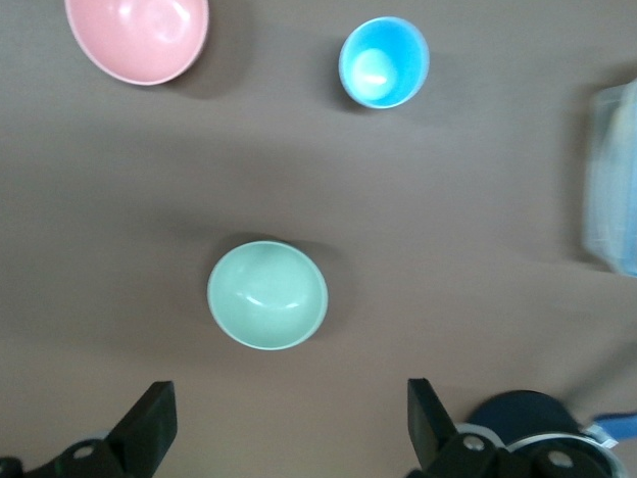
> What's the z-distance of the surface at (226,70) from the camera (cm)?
It's about 43.2 cm away.
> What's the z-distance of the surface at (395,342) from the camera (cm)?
It's about 51.9 cm away.
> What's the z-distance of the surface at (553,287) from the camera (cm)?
It's about 49.0 cm away.
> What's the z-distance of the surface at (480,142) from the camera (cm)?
It's about 44.4 cm away.
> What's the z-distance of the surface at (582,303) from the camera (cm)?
It's about 49.5 cm away.
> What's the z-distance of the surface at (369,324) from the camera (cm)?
It's about 51.3 cm away.
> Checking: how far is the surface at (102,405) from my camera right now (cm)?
The surface at (102,405) sits about 56.2 cm away.
